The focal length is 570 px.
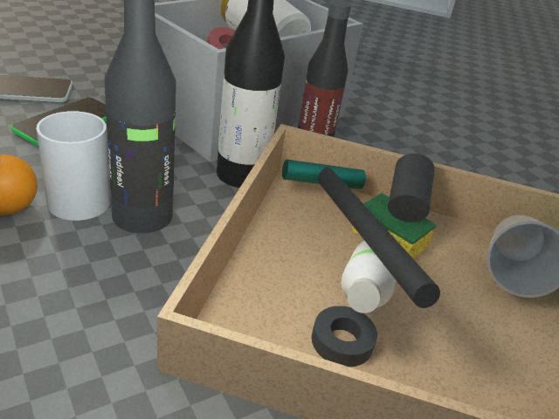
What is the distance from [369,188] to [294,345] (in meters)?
0.314

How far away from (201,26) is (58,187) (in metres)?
0.414

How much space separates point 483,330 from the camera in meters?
0.636

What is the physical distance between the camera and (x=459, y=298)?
26.49 inches

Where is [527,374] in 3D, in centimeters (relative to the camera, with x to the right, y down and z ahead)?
(25.9, 17.2, 59.3)

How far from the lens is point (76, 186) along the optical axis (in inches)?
26.47

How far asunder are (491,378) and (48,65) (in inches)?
35.40

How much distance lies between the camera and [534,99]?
1.213 metres

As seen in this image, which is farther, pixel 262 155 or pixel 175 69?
pixel 175 69

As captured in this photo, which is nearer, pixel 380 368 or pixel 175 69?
pixel 380 368

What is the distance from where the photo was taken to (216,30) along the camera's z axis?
0.885 metres

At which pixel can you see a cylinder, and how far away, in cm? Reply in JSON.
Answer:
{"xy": [411, 188], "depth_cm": 68.6}

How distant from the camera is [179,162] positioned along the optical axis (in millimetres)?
836

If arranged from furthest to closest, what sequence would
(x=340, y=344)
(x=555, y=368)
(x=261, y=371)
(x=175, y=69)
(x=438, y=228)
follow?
(x=175, y=69) > (x=438, y=228) > (x=555, y=368) > (x=340, y=344) > (x=261, y=371)

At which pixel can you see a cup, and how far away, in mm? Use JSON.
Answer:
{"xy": [525, 257], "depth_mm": 735}

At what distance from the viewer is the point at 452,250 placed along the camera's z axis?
2.448ft

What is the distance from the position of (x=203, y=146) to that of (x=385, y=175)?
271 millimetres

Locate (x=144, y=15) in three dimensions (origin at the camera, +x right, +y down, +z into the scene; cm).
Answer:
(-13.4, -19.3, 56.4)

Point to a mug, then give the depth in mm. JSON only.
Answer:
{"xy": [74, 164], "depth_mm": 655}

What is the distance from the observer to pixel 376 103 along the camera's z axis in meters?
1.094
